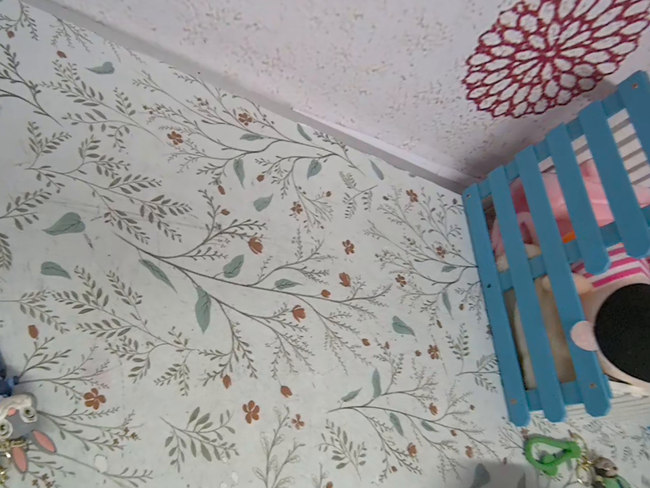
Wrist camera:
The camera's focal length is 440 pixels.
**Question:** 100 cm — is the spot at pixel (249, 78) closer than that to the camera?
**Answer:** yep

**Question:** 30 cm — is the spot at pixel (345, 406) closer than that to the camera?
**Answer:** nope

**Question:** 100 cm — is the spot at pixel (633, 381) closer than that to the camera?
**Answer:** yep

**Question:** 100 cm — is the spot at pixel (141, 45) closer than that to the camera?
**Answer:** yep

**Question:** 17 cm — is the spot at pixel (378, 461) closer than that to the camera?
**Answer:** nope

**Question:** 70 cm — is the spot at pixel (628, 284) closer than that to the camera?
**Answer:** yep

